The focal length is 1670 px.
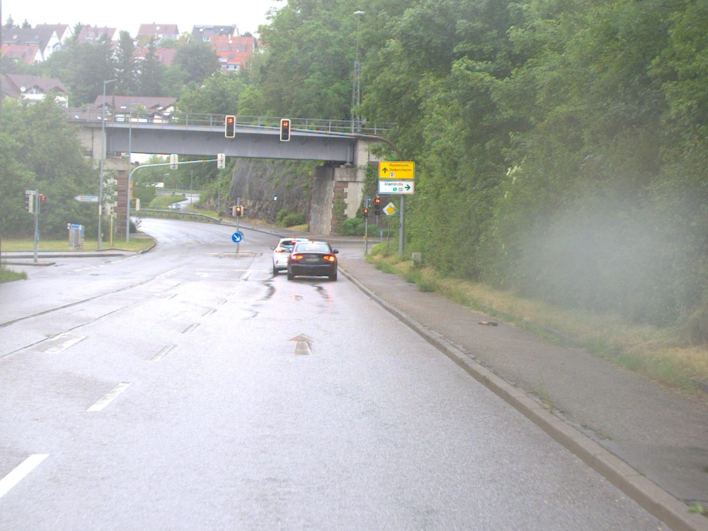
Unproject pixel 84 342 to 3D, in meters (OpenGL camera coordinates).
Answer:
(-3.76, -1.07, -23.17)

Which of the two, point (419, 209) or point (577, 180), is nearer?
point (577, 180)

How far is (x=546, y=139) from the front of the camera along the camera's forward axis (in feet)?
129

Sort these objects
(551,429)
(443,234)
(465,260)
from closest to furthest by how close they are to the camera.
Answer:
(551,429) → (465,260) → (443,234)

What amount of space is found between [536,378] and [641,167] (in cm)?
1253

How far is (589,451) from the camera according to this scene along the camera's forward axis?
11789 mm

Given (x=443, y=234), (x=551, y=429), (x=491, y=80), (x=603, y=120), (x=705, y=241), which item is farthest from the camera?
(x=443, y=234)

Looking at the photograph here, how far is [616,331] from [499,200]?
2048cm

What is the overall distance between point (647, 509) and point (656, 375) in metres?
9.59

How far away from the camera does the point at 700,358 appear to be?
1945 centimetres

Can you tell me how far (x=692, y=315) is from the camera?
23615 millimetres

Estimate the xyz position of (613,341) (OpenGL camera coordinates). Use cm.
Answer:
(363, -105, -2345)

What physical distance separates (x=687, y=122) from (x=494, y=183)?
20.1 m

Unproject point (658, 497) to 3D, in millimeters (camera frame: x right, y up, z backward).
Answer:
(1738, -1315, -9549)

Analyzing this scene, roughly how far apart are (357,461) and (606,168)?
19.5m

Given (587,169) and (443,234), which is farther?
(443,234)

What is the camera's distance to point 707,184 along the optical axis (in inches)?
864

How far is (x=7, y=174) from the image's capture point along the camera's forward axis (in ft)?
176

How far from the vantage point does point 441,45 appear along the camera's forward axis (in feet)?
159

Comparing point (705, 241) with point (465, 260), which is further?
point (465, 260)

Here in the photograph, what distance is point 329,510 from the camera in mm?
9260

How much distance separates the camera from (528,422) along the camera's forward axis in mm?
13921

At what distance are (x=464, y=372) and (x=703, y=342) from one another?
4369 millimetres
